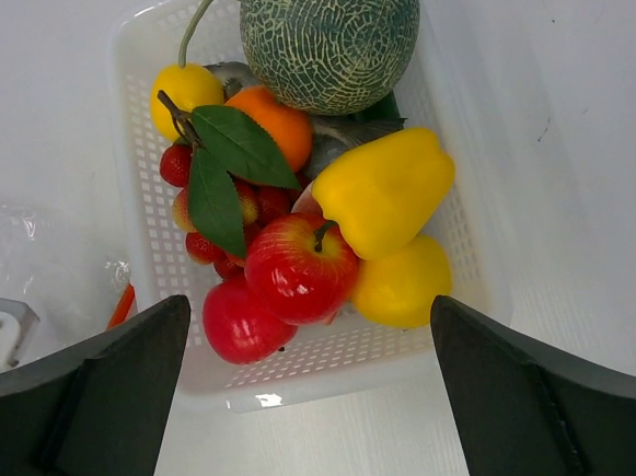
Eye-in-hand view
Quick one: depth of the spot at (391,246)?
279mm
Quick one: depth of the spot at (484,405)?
105mm
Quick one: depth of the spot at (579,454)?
68mm
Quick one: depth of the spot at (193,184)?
312mm
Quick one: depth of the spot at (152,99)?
359mm
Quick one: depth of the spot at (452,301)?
136mm
